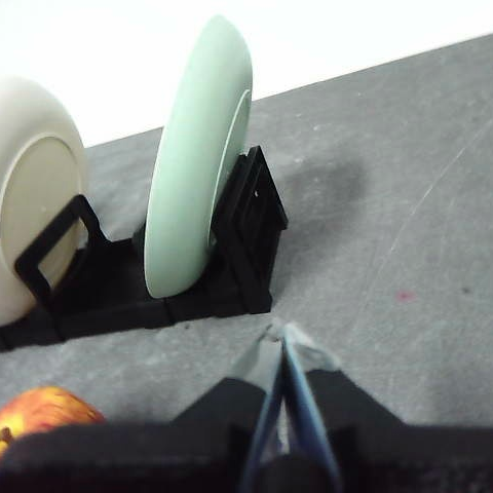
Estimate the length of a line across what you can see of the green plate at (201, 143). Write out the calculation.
Actual size ≈ 17.4 cm
Edges: (153, 296), (238, 31)
Size in the image = √((238 - 153)² + (296 - 31)²) = 278 px
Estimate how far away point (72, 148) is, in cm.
39.3
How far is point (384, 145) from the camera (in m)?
0.478
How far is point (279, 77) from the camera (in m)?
0.725
